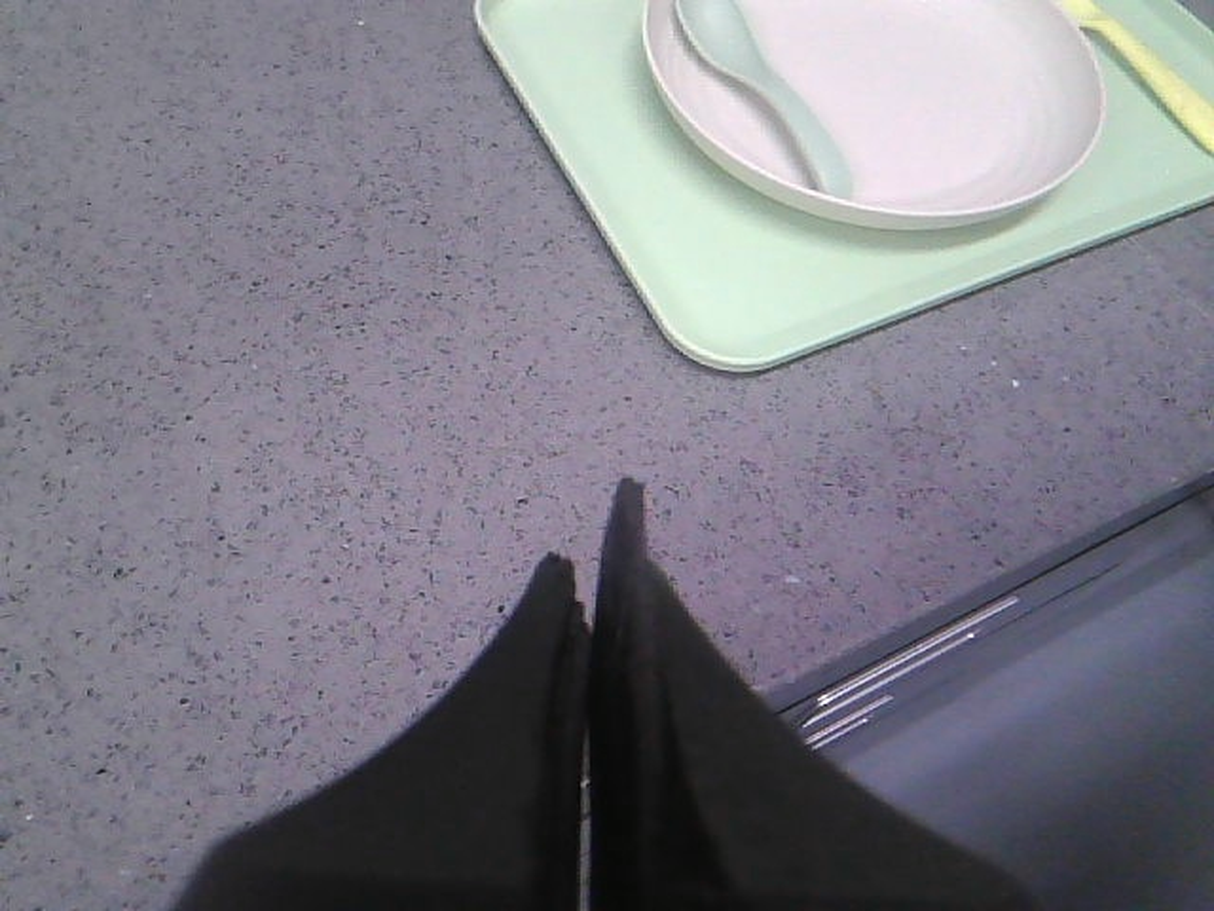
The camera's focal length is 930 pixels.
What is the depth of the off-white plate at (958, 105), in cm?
44.2
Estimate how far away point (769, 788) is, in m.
0.070
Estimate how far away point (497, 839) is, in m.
0.060
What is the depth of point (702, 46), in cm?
47.8
